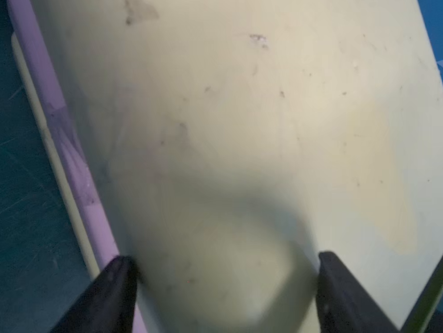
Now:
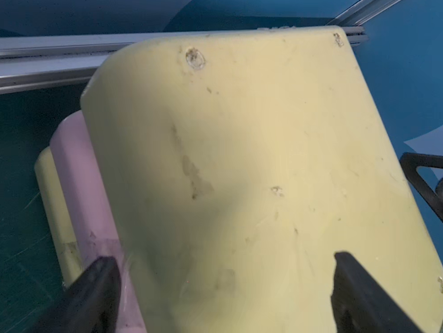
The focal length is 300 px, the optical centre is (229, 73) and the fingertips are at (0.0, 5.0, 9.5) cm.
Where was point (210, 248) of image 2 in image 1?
[151, 93]
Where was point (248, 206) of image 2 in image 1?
[212, 49]
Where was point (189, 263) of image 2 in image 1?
[123, 110]
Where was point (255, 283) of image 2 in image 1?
[217, 144]
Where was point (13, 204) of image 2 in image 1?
out of view
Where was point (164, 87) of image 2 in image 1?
out of view
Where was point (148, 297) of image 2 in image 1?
[92, 162]
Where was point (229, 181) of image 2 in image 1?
[185, 11]
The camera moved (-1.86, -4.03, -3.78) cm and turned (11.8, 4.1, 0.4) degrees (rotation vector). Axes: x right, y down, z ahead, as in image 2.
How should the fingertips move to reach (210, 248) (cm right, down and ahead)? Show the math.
Same point in image 1: (151, 93)
Lens distortion: small, but non-square pixels can throw off triangulation
Depth ≈ 11.3 cm
Right of the camera ≈ -0.7 cm
Down from the camera ≈ 6.2 cm
Offset = (right, down, depth) − fingertips = (-0.7, 6.2, 11.3) − (0.0, 5.0, 9.5) = (-0.7, 1.2, 1.8) cm
Between the fingers? no
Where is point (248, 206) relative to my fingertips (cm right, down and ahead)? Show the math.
Same point in image 1: (212, 49)
Lens distortion: small, but non-square pixels can throw off triangulation
Depth ≈ 12.6 cm
Right of the camera ≈ 0.8 cm
Down from the camera ≈ 5.2 cm
Offset = (right, down, depth) − fingertips = (0.8, 5.2, 12.6) − (0.0, 5.0, 9.5) = (0.8, 0.2, 3.1) cm
Between the fingers? no
